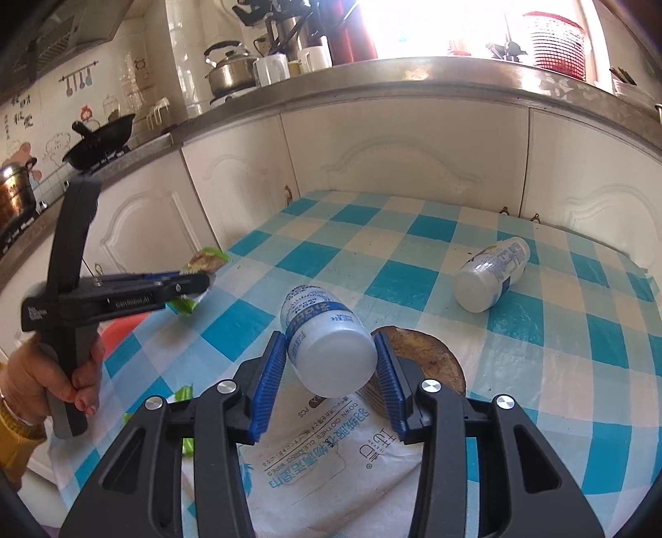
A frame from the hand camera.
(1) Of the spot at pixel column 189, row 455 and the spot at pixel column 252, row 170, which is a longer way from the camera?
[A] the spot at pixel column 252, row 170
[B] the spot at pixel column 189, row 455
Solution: A
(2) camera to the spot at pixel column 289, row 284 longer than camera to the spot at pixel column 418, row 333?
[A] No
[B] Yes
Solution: B
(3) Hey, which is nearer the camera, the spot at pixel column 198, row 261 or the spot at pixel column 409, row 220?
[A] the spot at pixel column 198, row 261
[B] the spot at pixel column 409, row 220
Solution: A
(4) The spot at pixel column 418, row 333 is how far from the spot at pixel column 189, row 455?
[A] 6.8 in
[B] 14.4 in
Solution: A
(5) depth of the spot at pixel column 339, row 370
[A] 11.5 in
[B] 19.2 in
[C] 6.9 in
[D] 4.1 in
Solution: D
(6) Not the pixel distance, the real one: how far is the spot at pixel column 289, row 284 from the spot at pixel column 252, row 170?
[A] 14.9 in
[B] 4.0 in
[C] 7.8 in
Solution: A
